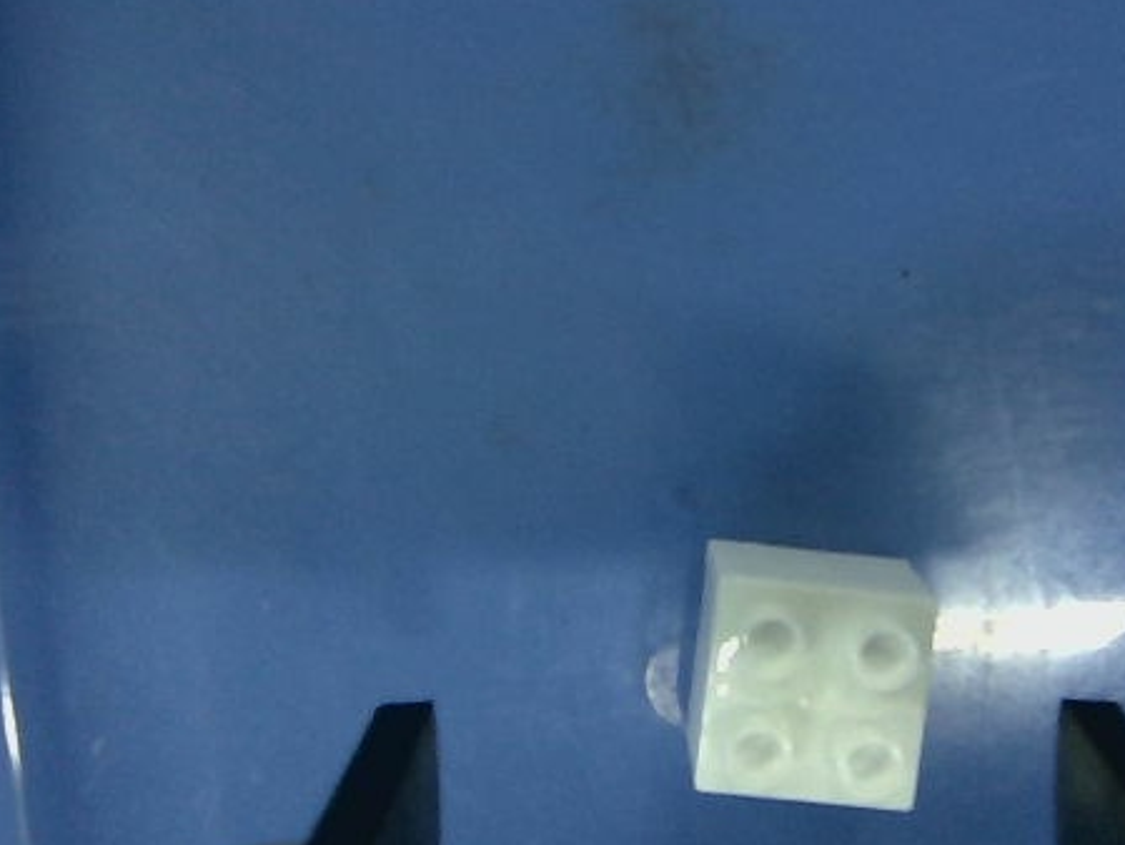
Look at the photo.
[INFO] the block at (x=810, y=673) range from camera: 0.17 metres
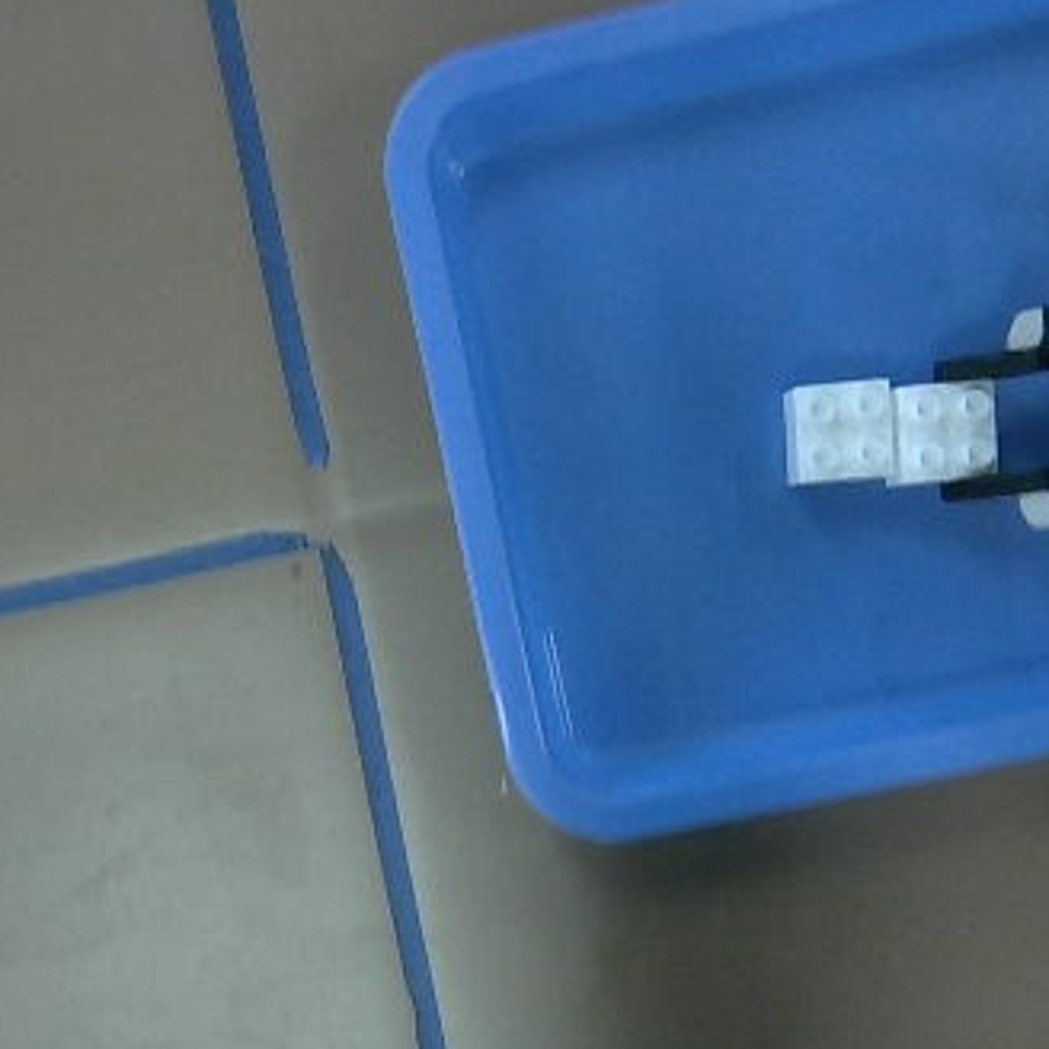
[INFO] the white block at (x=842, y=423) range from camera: 0.50 metres
